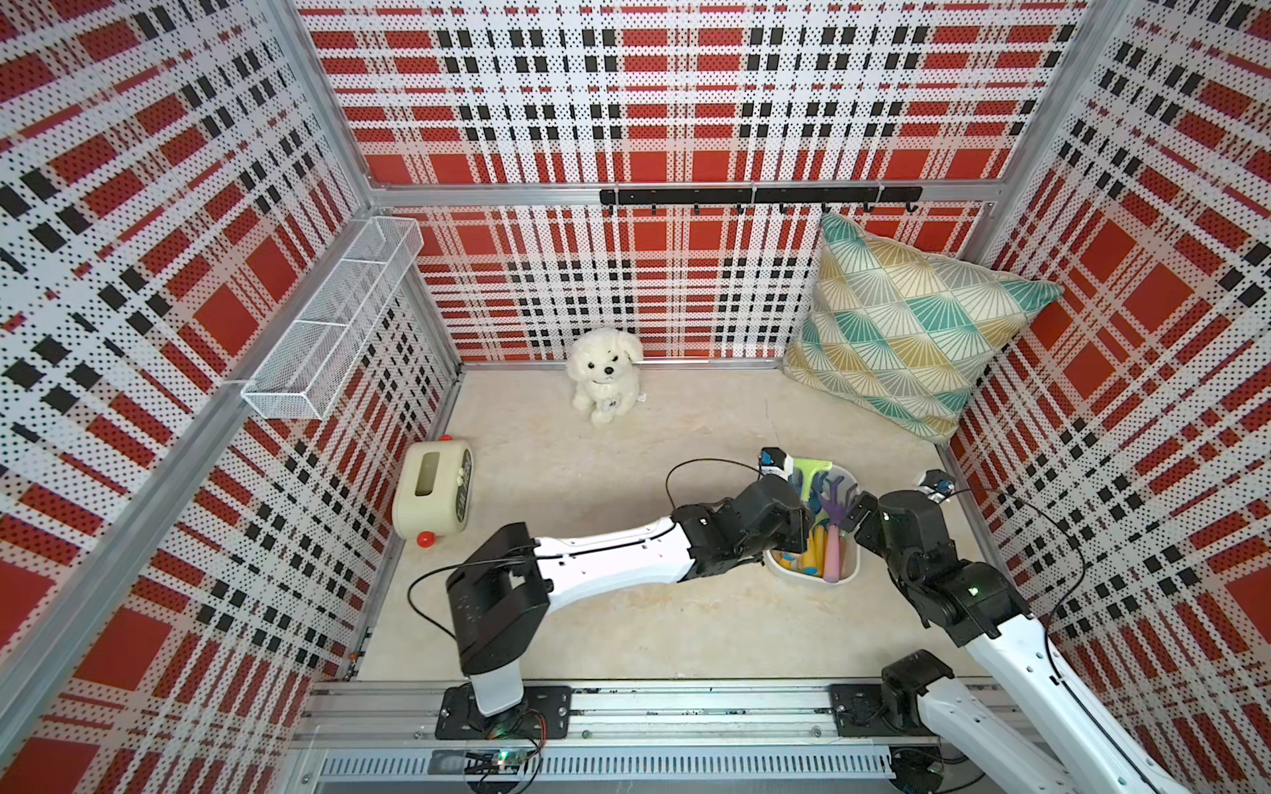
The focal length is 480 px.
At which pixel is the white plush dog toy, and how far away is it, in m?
(602, 366), 0.995 m
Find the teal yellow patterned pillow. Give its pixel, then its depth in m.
(899, 329), 0.924 m
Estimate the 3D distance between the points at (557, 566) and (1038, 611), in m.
0.903
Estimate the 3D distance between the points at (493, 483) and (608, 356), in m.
0.360
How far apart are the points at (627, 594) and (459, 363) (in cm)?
77.5
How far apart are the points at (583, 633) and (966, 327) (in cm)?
86.7
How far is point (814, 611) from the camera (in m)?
0.852
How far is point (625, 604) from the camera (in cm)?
86.5
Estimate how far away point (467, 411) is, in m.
1.165
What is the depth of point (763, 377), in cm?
122.6
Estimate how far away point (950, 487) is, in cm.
63.6
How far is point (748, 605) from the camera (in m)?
0.870
